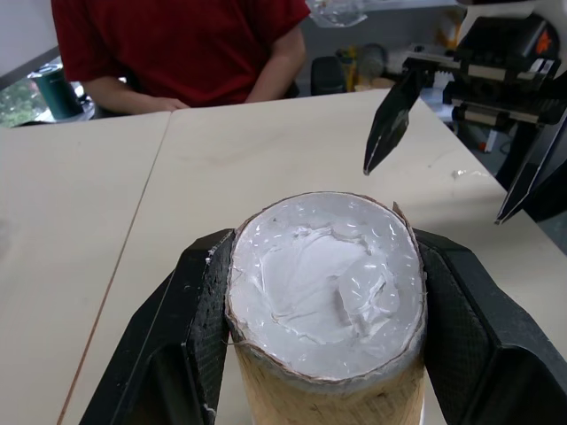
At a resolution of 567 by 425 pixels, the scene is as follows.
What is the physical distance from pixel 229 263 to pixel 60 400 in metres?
0.221

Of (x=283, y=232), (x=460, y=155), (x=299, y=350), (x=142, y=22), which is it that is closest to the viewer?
(x=299, y=350)

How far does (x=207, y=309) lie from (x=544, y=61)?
0.194 meters

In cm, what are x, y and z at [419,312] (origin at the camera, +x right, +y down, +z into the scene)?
(2.9, 2.1, 7.5)

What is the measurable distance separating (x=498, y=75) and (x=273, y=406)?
7.28 inches

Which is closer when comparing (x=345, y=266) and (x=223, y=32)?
(x=345, y=266)

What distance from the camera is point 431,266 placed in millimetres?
81

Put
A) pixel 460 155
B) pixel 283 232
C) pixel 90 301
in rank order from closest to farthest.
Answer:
pixel 283 232, pixel 90 301, pixel 460 155

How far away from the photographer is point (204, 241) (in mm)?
92

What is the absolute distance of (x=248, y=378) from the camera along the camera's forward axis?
0.086 m

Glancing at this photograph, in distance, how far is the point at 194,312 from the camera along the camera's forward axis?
2.55 inches

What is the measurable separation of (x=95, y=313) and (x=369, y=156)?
9.62 inches

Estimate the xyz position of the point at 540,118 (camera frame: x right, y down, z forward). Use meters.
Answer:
(0.127, -0.047, 0.170)

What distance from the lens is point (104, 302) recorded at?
0.287 metres

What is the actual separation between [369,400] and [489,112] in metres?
0.185

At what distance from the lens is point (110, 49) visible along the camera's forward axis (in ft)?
2.693

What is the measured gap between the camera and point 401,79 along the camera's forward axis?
8.03 inches

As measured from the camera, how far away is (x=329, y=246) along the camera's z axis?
9.3 cm

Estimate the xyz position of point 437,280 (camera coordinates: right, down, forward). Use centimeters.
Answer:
(3.4, 1.5, 7.7)

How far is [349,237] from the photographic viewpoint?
0.094 metres

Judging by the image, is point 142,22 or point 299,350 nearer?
point 299,350

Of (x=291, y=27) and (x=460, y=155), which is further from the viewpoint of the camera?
(x=291, y=27)
